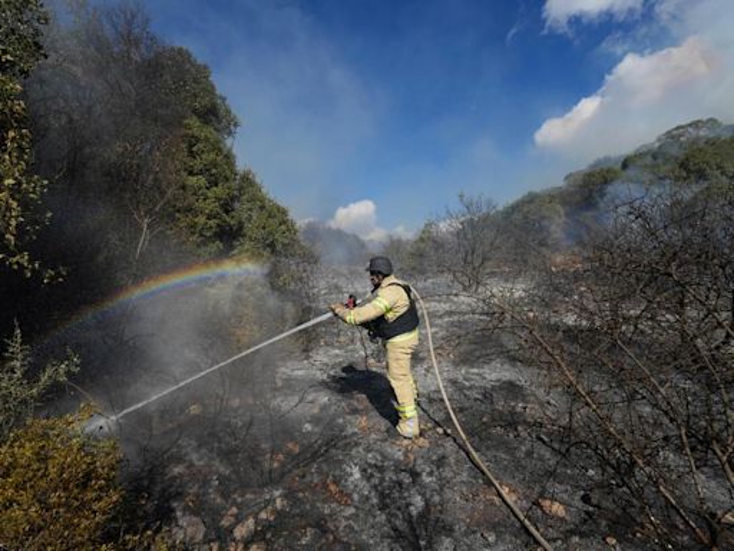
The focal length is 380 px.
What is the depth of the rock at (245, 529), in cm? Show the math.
Edge pixels: (232, 536), (255, 519)
Actual span ≈ 25.6 cm
Span in pixels = √((255 - 232)² + (536 - 519)²) = 29 px
Depth = focal length × actual span / span in pixels = 380 × 25.6 / 29 = 335.4 cm
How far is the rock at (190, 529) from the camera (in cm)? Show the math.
Edge pixels: (192, 515), (192, 543)
Actual span ≈ 25.8 cm
Span in pixels = 543 - 515 = 28 px
Depth = focal length × actual span / span in pixels = 380 × 25.8 / 28 = 350.1 cm
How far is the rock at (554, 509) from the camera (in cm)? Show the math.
Edge pixels: (538, 504), (566, 512)
Actual span ≈ 26.6 cm
Span in pixels = √((566 - 538)² + (512 - 504)²) = 29 px
Depth = focal length × actual span / span in pixels = 380 × 26.6 / 29 = 348.6 cm
